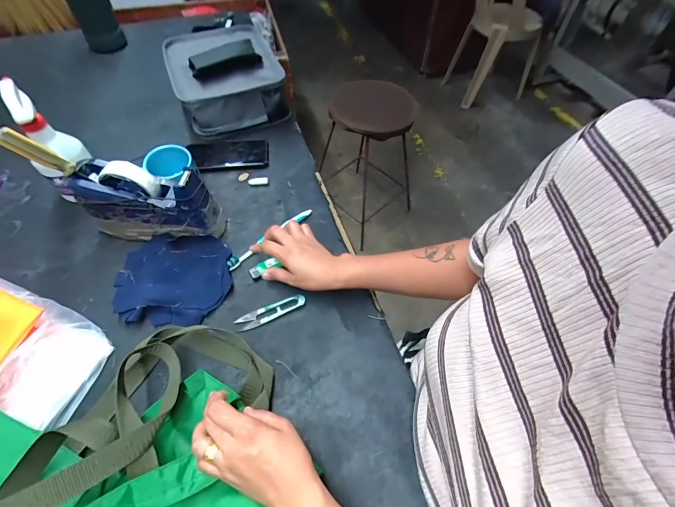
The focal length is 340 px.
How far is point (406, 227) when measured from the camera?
1605mm

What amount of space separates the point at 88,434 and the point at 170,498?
10.5 centimetres

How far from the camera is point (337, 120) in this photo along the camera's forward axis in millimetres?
1158

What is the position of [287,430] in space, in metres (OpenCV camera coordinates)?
(-0.051, 0.179, 0.342)

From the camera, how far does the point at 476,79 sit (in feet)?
6.428

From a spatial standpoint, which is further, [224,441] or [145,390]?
[145,390]

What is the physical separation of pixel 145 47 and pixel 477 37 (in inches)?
72.95

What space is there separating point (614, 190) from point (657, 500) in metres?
0.151

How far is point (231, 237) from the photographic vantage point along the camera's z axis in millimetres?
572

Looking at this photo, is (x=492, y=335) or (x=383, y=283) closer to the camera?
(x=492, y=335)

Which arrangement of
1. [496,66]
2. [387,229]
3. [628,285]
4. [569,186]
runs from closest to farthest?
1. [628,285]
2. [569,186]
3. [387,229]
4. [496,66]

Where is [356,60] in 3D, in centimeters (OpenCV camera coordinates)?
(13.7, -139.8, 244.1)

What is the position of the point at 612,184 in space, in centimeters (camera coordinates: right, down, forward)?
(15.9, -4.0, 19.5)

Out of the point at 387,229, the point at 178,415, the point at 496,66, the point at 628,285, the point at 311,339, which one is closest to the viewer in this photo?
the point at 628,285

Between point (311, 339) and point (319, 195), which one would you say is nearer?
point (311, 339)

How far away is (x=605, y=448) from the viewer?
161 millimetres

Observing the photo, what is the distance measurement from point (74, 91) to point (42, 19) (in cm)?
99.1

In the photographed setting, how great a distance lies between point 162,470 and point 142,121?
0.721 metres

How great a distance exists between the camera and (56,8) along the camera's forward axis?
4.471 ft

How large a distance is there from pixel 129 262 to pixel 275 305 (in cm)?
24.9

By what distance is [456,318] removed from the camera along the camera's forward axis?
0.280m

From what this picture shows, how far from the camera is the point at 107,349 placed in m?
0.453

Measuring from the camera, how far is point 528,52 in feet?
6.476
